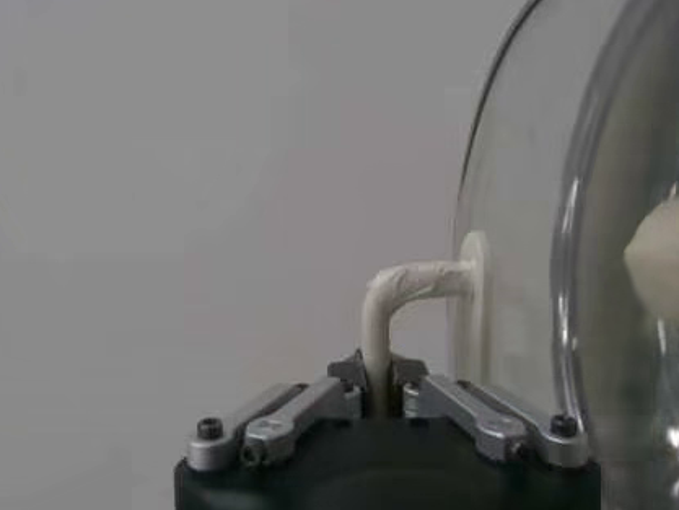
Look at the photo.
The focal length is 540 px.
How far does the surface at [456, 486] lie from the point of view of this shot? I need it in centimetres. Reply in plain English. Its depth is about 14.1cm.
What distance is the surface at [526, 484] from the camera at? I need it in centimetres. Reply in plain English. Approximately 14.3cm.
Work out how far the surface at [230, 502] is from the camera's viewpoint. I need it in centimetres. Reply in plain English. Estimated at 14.1cm.
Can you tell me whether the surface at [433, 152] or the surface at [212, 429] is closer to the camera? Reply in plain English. The surface at [212, 429], it seems.
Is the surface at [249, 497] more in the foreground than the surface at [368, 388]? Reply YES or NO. YES
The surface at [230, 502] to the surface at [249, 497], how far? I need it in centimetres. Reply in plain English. I'd say 0.5cm.
